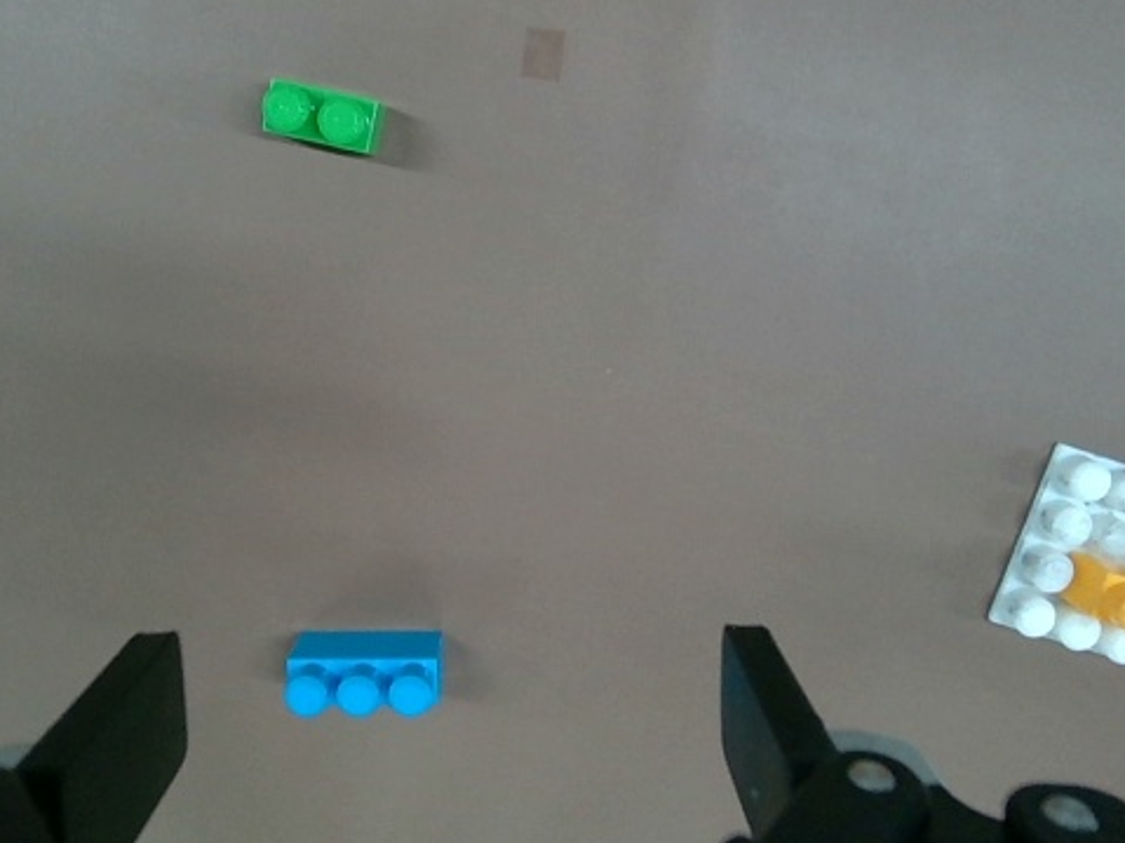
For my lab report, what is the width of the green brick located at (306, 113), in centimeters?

Roughly 3.2cm

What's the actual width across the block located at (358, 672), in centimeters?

Roughly 5.1cm

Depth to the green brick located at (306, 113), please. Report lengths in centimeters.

Roughly 51.0cm

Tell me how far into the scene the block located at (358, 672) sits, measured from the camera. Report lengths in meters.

Roughly 0.572m

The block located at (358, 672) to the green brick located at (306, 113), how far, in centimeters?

Roughly 34.5cm

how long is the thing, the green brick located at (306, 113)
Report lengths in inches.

Roughly 2.7in

